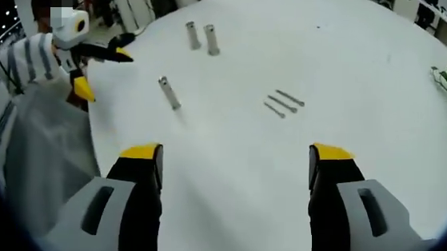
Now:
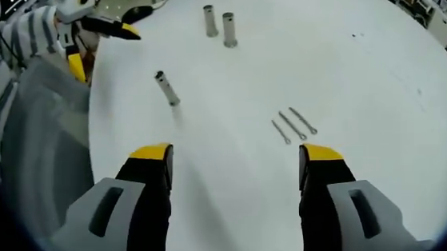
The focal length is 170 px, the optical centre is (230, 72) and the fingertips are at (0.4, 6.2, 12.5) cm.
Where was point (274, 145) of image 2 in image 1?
[269, 122]
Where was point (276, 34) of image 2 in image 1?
[251, 39]
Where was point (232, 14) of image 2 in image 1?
[212, 26]
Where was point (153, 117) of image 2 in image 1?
[158, 122]
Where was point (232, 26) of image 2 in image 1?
[214, 37]
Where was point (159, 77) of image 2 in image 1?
[162, 80]
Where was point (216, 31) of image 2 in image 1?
[199, 44]
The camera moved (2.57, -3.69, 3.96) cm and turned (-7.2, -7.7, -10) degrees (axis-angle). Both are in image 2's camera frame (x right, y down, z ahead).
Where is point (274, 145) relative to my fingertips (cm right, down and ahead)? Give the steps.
In image 1: (269, 122)
Lens distortion: too large to triangulate
Depth by eye ≈ 19.1 cm
Right of the camera ≈ 5.4 cm
Down from the camera ≈ 9.0 cm
Offset = (right, down, depth) - fingertips = (5.4, 9.0, 19.1) - (0.4, 6.2, 12.5) = (5.0, 2.8, 6.6) cm
If I closed now, would that point be between the fingertips? no
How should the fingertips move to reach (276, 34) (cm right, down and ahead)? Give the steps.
In image 1: (251, 39)
Lens distortion: too large to triangulate
Depth by eye ≈ 33.5 cm
Right of the camera ≈ 9.4 cm
Down from the camera ≈ -7.8 cm
Offset = (right, down, depth) - fingertips = (9.4, -7.8, 33.5) - (0.4, 6.2, 12.5) = (9.0, -14.0, 21.0) cm
If I closed now, would that point be between the fingertips? no
